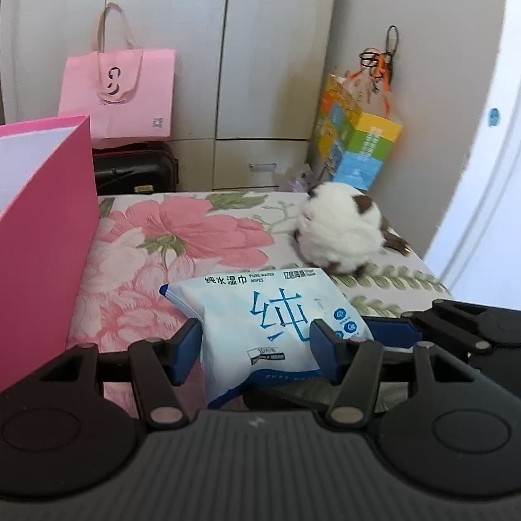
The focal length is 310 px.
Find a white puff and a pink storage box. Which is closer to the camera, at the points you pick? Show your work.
White puff: at (334, 233), depth: about 23.2 cm
Pink storage box: at (4, 320), depth: about 9.8 cm
Comparison: 9.8 < 23.2
Closer to the camera: pink storage box
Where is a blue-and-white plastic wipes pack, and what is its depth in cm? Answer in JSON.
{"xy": [256, 319], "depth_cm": 16.0}
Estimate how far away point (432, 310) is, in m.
0.165
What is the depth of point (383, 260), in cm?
29.6
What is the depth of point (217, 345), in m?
0.144
